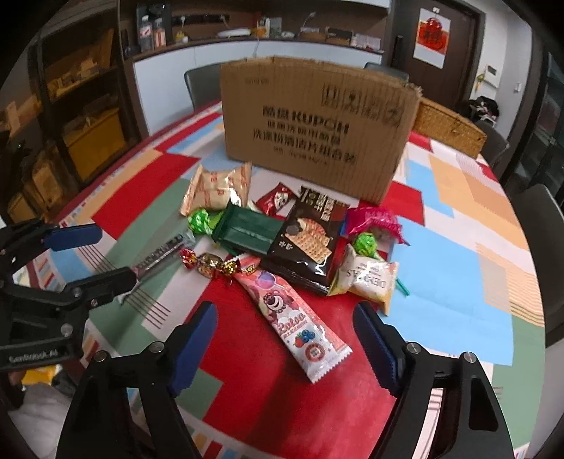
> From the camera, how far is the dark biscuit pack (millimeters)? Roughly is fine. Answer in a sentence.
From where the picture was taken, the dark biscuit pack is about 196 mm away.
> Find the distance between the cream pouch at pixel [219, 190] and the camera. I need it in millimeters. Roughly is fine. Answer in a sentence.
In camera coordinates, the cream pouch at pixel [219, 190] has a depth of 225 mm.
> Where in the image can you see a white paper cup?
I don't see a white paper cup.
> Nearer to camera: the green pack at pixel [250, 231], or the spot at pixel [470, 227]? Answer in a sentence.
Comparing the green pack at pixel [250, 231] with the spot at pixel [470, 227], the nearer to the camera is the green pack at pixel [250, 231].
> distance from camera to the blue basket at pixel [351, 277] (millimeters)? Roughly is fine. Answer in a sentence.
I don't see the blue basket anywhere in the frame.
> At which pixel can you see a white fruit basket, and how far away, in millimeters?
I'd need a view that shows the white fruit basket, and this one doesn't.
